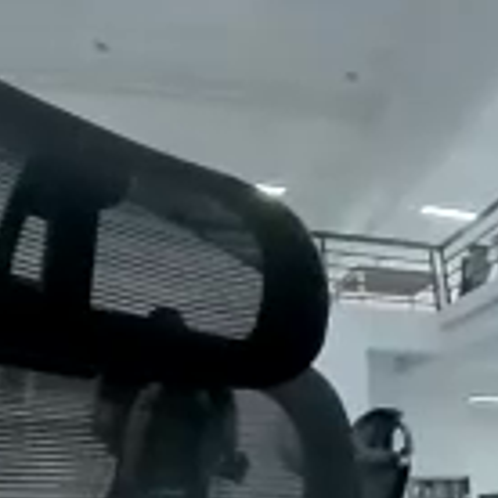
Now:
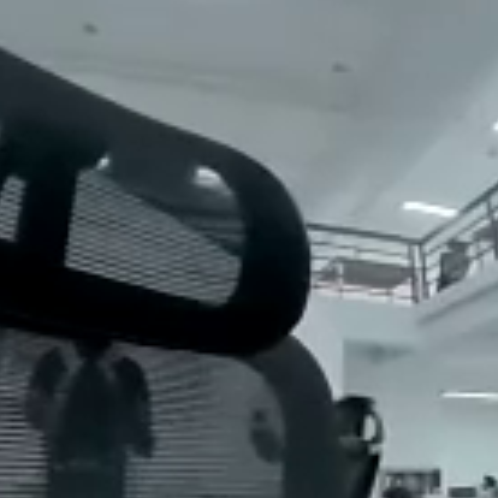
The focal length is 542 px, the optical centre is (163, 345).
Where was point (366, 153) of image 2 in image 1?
[382, 161]
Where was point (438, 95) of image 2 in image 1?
[451, 100]
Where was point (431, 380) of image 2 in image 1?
[457, 386]
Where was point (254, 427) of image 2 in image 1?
[279, 451]
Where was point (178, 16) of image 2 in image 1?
[188, 31]
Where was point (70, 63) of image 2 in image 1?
[84, 82]
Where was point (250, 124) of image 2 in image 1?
[264, 137]
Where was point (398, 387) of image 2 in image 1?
[424, 395]
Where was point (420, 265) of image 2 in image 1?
[441, 270]
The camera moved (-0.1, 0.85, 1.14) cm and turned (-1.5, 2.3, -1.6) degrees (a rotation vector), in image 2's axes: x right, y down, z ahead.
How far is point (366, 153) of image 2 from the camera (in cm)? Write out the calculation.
In image 1: (382, 161)
Lens distortion: too large to triangulate
Depth ≈ 622.8 cm
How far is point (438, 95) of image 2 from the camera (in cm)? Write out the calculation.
In image 1: (451, 100)
Lens distortion: too large to triangulate
Depth ≈ 517.1 cm
